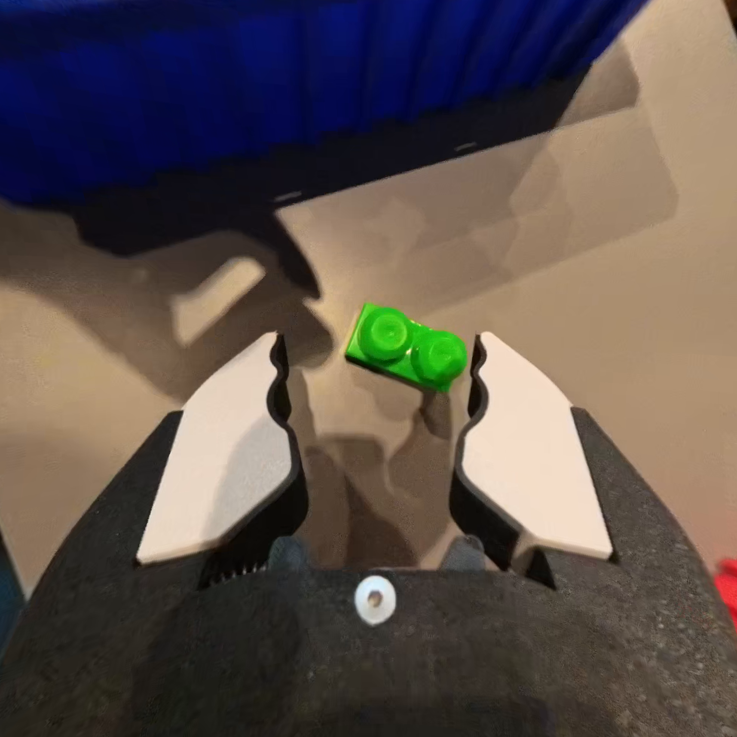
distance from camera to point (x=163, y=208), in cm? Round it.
Maybe 20 centimeters.
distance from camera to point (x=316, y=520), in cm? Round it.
Maybe 20 centimeters.
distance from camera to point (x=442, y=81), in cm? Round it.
Maybe 20 centimeters.
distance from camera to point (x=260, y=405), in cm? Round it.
Maybe 9 centimeters.
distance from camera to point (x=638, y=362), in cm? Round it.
Maybe 24 centimeters.
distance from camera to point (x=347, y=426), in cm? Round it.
Maybe 21 centimeters.
